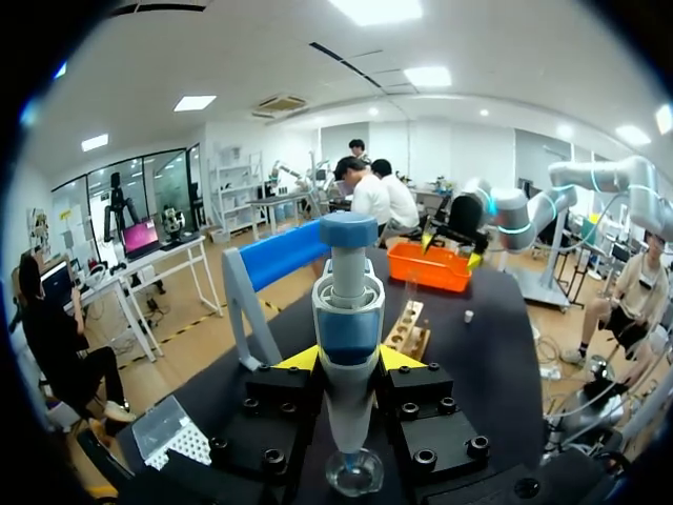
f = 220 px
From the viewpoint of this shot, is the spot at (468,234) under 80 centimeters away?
Yes.
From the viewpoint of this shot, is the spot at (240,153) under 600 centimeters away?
Yes.
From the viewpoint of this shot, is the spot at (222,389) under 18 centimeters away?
No.
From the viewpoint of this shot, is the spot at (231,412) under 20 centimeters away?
No.
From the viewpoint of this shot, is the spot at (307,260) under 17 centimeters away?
No.
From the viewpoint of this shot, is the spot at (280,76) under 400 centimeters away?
Yes.
